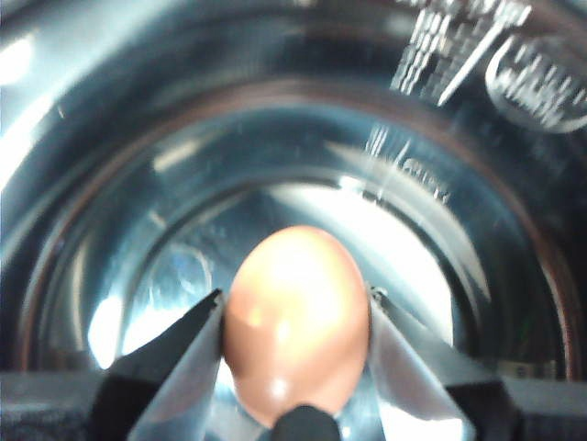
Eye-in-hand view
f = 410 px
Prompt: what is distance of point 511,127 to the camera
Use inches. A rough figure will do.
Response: Depth: 5 inches.

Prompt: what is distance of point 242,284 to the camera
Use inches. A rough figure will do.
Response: Depth: 5 inches.

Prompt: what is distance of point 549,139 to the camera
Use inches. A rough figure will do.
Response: Depth: 4 inches.

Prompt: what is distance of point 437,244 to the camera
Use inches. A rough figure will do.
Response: Depth: 7 inches.

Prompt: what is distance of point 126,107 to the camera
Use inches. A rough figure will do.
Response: Depth: 5 inches.

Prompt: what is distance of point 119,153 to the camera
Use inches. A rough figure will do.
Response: Depth: 5 inches.

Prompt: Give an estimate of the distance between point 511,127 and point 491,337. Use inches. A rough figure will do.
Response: Best guess: 3 inches.

